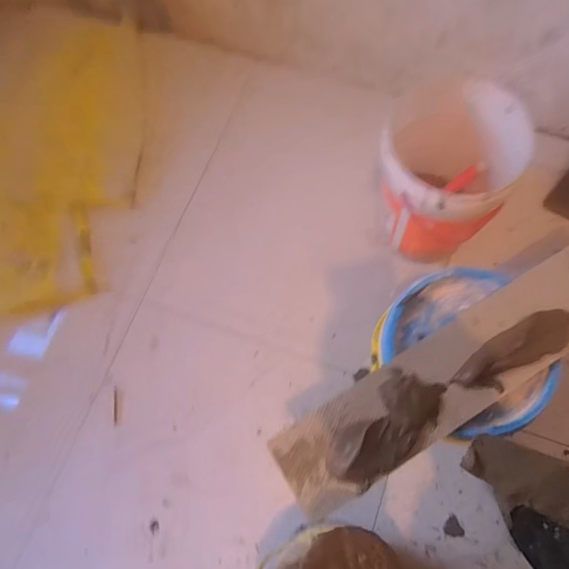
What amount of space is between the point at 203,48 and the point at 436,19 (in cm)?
72.8

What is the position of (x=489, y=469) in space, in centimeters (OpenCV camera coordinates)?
(24.6, 22.3, 43.7)

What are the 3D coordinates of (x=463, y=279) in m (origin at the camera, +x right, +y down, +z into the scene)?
(0.332, -0.008, 0.709)

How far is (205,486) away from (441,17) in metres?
1.280

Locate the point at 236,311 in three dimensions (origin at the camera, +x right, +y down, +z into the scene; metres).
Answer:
(-0.130, 0.081, 1.119)

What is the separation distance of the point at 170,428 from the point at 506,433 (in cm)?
77.2

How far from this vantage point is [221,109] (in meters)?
1.295

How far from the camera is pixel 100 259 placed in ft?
3.757

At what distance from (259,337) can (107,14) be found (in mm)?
1138

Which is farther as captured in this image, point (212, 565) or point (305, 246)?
point (305, 246)

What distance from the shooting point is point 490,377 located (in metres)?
0.614

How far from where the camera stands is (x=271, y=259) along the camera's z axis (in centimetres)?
115.6

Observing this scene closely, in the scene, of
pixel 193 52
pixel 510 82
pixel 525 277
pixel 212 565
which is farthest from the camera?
pixel 193 52

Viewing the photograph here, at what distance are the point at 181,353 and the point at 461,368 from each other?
2.423 ft

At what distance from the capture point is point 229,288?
1154 mm

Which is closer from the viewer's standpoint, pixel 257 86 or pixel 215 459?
pixel 215 459

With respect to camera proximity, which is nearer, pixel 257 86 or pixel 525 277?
pixel 525 277

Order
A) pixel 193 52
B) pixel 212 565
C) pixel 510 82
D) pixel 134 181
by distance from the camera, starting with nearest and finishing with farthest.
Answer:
pixel 212 565 → pixel 510 82 → pixel 134 181 → pixel 193 52

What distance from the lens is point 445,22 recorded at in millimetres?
998

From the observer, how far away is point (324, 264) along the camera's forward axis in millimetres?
1080

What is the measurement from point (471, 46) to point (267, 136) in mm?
619

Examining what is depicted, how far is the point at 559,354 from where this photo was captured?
23.91 inches

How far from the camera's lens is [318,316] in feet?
3.393
